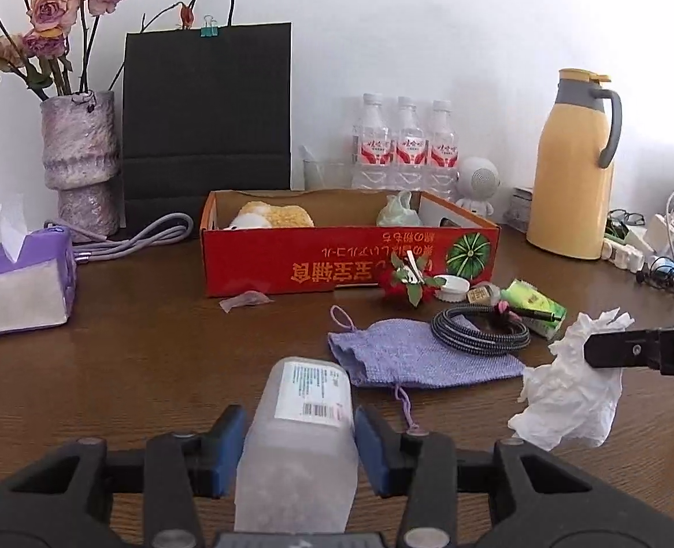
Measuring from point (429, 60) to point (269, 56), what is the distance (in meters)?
0.309

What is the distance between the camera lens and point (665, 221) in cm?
62.9

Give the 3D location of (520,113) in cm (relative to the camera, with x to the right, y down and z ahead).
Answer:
(36.7, -32.3, 76.5)

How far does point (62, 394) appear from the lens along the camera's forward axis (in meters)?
0.254

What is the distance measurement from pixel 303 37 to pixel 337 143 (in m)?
0.198

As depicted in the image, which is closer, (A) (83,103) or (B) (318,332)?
(B) (318,332)

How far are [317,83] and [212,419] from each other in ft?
1.985

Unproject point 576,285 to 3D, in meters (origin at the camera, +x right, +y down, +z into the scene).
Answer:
(0.324, 0.009, 0.520)

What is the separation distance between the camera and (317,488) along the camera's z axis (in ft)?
0.384

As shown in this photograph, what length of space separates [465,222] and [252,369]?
35.5 centimetres

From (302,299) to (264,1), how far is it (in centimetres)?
53.3

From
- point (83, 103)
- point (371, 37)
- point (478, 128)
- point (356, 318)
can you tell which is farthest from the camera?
point (478, 128)

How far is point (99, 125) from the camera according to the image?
0.553m

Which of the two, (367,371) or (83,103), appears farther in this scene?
(83,103)

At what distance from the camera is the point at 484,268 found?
18.95 inches

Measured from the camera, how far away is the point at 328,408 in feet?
0.462

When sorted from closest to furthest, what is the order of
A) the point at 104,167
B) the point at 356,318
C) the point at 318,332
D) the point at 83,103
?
1. the point at 318,332
2. the point at 356,318
3. the point at 83,103
4. the point at 104,167

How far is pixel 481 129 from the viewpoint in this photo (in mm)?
765

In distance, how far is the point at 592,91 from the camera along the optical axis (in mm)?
560

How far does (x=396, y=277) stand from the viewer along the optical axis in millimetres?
413

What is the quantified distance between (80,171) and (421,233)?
49.2 centimetres

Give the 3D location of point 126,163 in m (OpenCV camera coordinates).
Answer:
(-0.306, -0.169, 0.570)

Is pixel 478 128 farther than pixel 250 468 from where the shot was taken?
Yes
